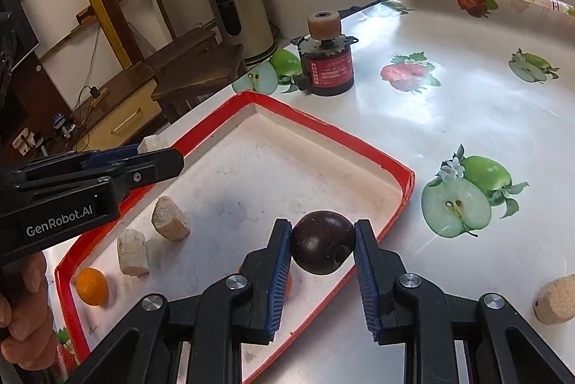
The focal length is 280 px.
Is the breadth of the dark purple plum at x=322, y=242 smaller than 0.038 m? yes
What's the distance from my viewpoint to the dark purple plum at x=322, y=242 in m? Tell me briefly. 0.111 m from the camera.
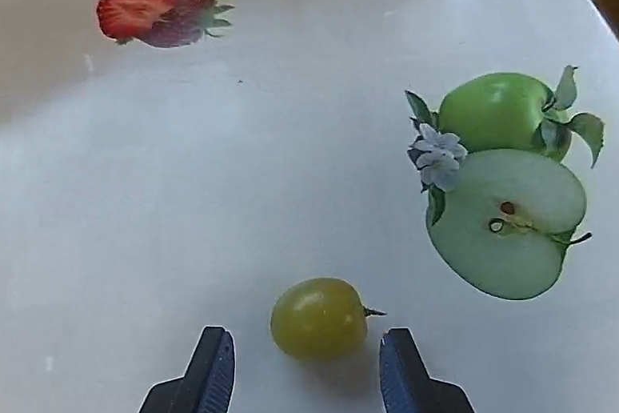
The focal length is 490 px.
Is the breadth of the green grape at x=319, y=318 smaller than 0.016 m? no
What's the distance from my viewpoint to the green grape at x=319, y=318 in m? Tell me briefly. 0.137 m from the camera.
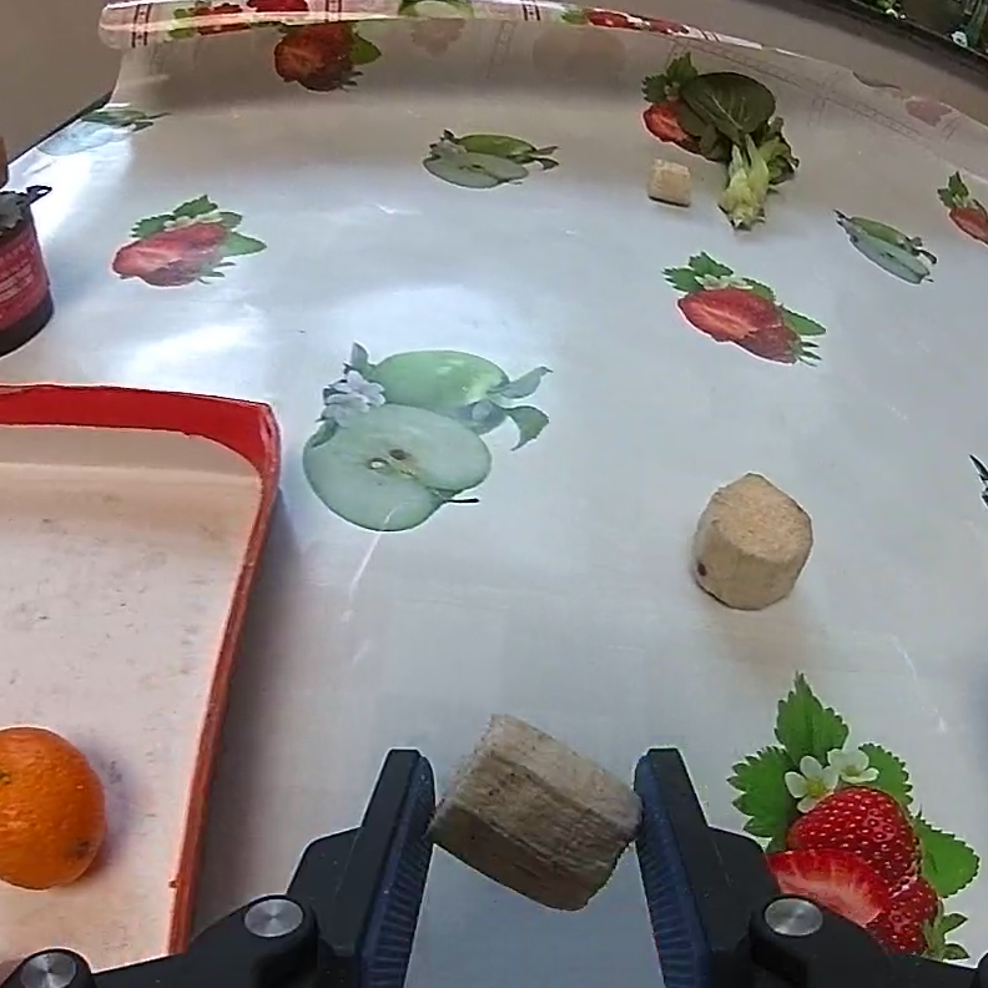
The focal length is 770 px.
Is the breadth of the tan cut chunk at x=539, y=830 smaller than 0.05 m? yes
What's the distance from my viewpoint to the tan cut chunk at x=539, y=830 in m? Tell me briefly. 0.105 m from the camera.
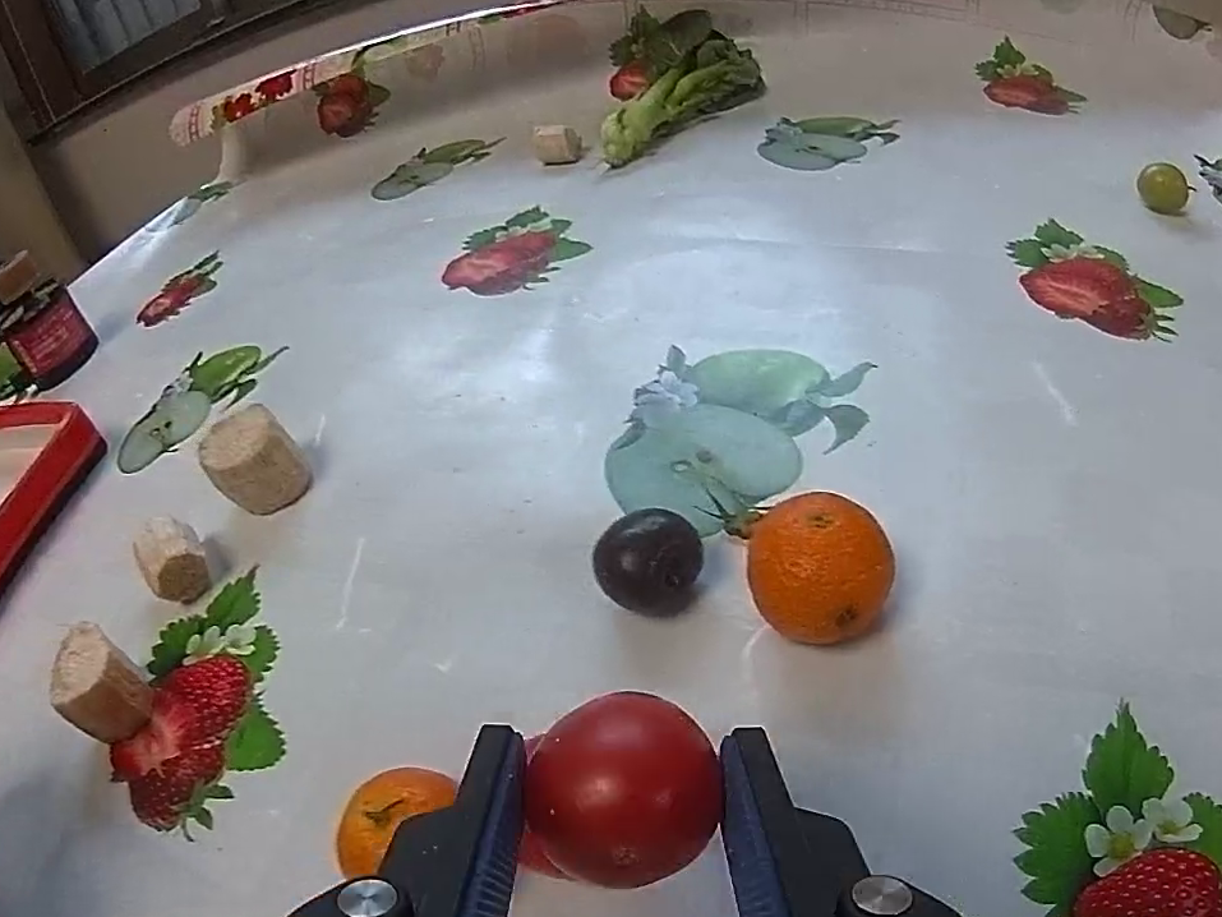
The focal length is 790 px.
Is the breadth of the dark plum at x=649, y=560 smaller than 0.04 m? yes
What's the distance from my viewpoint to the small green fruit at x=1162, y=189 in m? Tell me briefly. 0.292 m from the camera.
